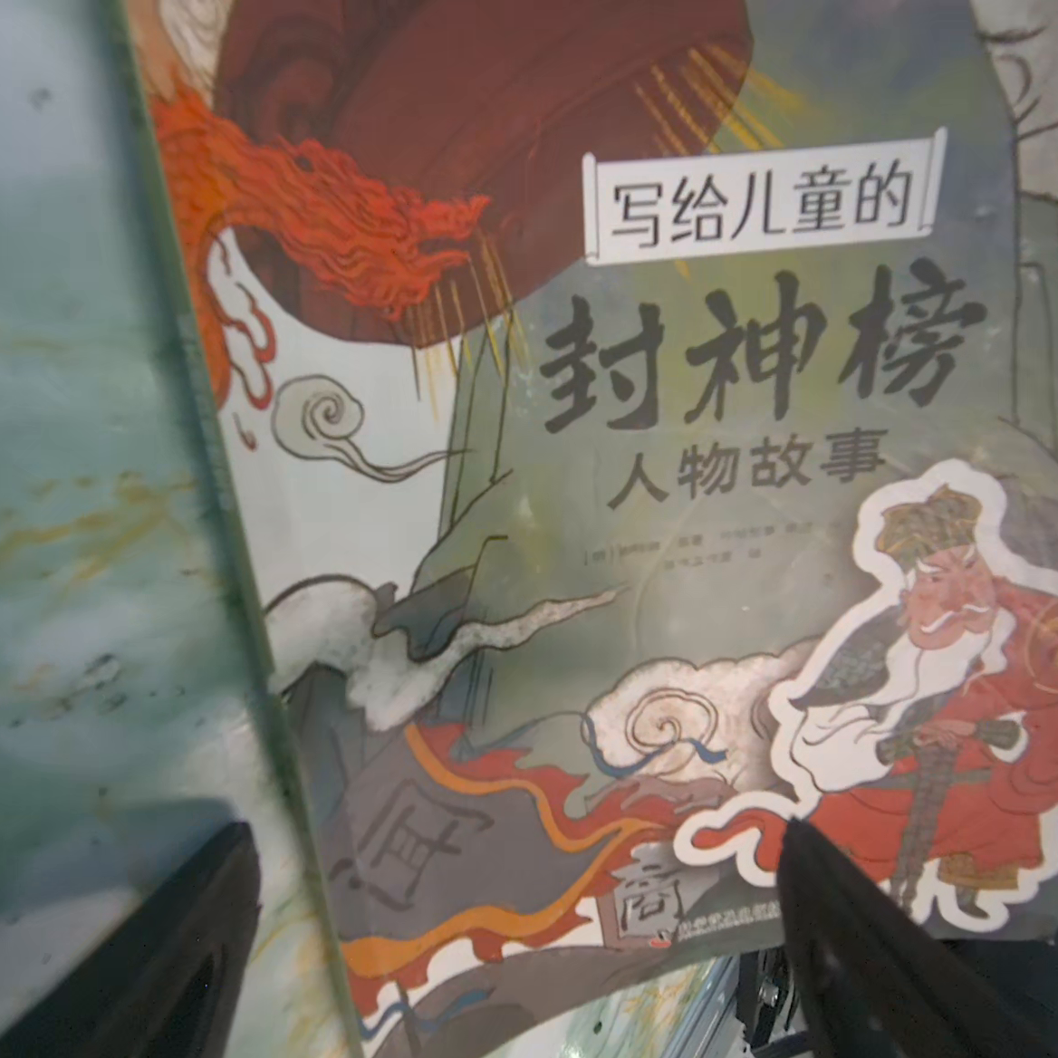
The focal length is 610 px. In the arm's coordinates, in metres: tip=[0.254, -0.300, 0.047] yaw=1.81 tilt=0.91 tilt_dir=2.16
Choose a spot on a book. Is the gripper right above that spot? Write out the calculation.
Book: pixel (726, 518)
Where the gripper would land: (423, 804)
Error right in the picture ≈ 0.040 m
Error up in the picture ≈ 0.047 m
Picture right, in the arm's axes = (cos(yaw), sin(yaw)) = (cos(1.81), sin(1.81)) = (-0.237, 0.972)
Picture up, in the arm's axes = (-sin(yaw), cos(yaw)) = (-0.972, -0.237)
Move = error right × picture right + error up × picture up = 0.040 × (-0.237, 0.972) + 0.047 × (-0.972, -0.237) = (-0.055, 0.028) m
Target = tip + move = (0.254, -0.300) + (-0.055, 0.028) = (0.199, -0.272) m
Distance to move = √((-0.055)² + 0.028²) = 0.062 m
Lined up (within 0.02 m)? 0.062 ≥ 0.02, so no
